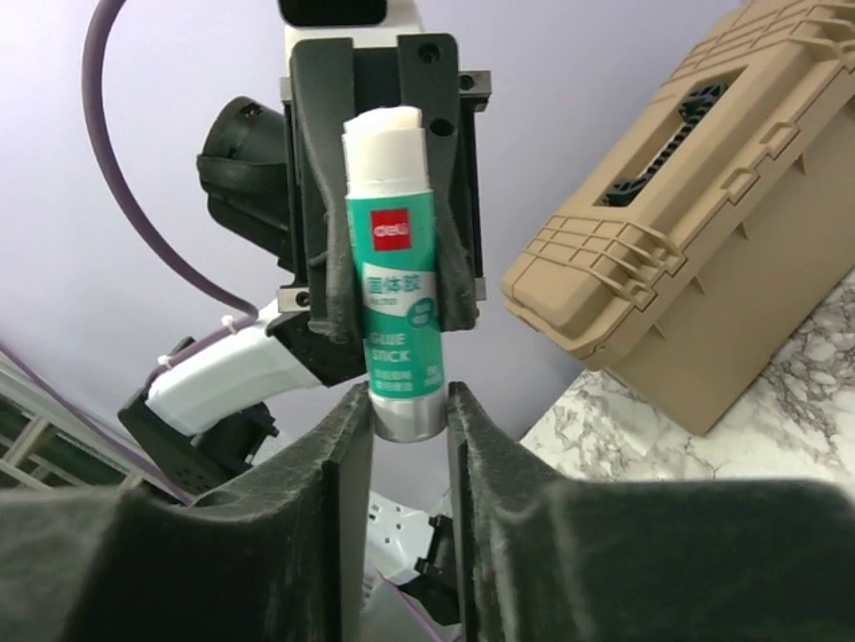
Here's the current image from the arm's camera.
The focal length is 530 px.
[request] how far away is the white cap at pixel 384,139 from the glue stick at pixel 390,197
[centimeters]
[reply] 1.2 cm
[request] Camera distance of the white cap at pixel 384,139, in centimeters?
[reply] About 10.9 cm from the camera.
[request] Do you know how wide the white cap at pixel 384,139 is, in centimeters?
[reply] I'd put it at 1.7 cm.
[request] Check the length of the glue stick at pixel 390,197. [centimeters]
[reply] I'd guess 7.7 cm.
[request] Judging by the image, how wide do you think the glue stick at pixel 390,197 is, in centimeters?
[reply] 1.7 cm
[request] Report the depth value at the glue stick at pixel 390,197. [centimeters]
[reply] Its depth is about 11.1 cm.
